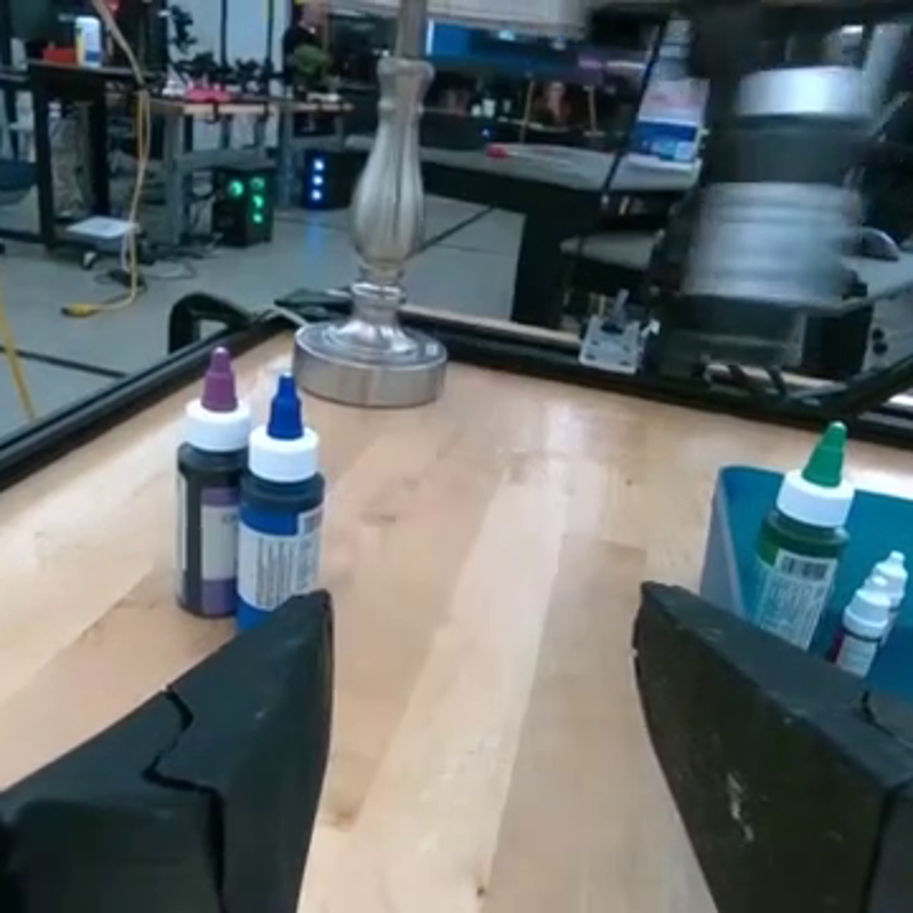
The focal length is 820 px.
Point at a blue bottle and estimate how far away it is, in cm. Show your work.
Location: (280, 503)
Edges: (241, 502), (319, 506)
Apparent size = sqrt((319 - 241)**2 + (506 - 502)**2) = 78 px
True size ~ 3.1 cm
Distance = focal length * true size / apparent size = 820 * 3.1 / 78 = 32.6 cm
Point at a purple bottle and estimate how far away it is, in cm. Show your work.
Location: (211, 457)
Edges: (201, 614), (221, 349)
Apparent size = sqrt((221 - 201)**2 + (614 - 349)**2) = 266 px
True size ~ 11.8 cm
Distance = focal length * true size / apparent size = 820 * 11.8 / 266 = 36.4 cm
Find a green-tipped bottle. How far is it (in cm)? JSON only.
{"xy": [805, 528], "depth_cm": 32.6}
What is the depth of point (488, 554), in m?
0.44
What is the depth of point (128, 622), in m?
0.36
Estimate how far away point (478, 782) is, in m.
0.30
